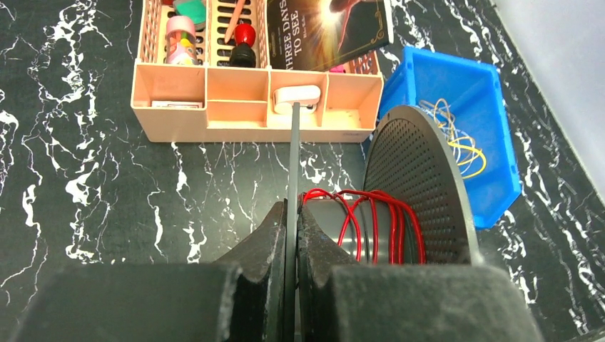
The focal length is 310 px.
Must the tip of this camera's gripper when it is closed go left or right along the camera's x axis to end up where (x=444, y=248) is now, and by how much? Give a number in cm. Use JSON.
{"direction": "right", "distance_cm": 6.2}

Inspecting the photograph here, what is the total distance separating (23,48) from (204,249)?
391 mm

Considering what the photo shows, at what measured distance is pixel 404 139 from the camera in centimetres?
16.7

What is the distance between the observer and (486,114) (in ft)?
1.49

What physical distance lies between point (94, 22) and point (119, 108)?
0.16 metres

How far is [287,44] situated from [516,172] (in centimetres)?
36.3

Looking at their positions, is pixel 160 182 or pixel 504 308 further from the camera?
pixel 160 182

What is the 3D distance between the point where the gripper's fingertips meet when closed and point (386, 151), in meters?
0.08

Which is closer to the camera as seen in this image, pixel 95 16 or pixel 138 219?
pixel 138 219

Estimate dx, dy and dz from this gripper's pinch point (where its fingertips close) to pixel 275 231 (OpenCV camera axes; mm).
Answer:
(-5, 2, -44)

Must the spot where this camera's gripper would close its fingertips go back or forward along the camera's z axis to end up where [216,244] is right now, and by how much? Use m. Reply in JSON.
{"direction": "forward", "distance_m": 0.250}

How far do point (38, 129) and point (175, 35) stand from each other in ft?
0.73

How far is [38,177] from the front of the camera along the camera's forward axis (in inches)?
15.08

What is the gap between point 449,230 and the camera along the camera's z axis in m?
0.12

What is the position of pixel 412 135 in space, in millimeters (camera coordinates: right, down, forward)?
(59, -20, 157)

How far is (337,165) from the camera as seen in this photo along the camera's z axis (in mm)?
476

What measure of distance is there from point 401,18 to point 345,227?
0.60m

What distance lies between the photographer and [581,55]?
0.59 meters

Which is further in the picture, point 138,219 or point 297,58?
point 297,58

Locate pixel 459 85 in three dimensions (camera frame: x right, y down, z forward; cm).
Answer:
(25.8, -14.1, 48.5)

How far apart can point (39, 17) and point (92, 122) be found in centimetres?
20.1

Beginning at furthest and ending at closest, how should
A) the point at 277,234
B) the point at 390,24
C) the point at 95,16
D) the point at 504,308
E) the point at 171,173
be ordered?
1. the point at 95,16
2. the point at 171,173
3. the point at 390,24
4. the point at 277,234
5. the point at 504,308

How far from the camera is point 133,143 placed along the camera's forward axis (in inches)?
16.63

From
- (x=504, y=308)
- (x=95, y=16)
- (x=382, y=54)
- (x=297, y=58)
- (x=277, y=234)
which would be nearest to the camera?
(x=504, y=308)

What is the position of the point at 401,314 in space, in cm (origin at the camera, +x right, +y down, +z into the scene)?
(1.0, 1.4, 3.0)

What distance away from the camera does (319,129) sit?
0.45 metres

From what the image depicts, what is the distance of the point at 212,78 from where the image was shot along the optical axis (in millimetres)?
403
